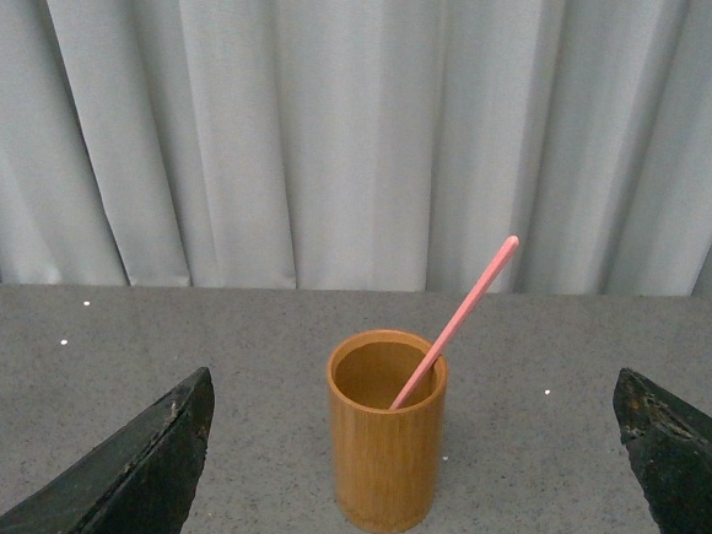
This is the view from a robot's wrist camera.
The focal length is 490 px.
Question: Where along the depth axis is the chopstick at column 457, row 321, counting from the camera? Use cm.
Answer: 31.9 cm or so.

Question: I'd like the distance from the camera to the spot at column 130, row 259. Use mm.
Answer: Around 627 mm.

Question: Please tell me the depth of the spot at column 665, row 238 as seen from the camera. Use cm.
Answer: 61.7 cm.

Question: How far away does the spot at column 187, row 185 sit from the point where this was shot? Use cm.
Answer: Estimated at 59.7 cm.

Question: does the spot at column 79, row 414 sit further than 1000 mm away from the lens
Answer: no

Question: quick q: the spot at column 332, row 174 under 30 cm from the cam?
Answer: no

